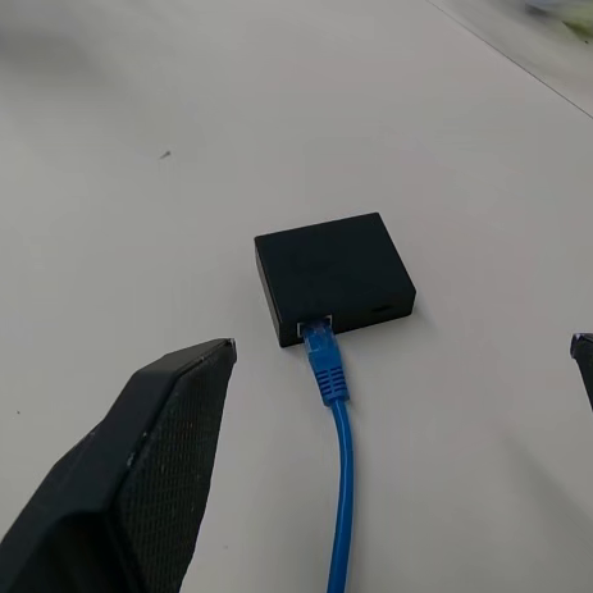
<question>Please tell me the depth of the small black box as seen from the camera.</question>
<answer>Measured from the camera, the small black box is 7.3 in away.</answer>
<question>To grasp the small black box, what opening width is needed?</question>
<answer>To grasp the small black box, the gripper must open about 2.0 in.</answer>
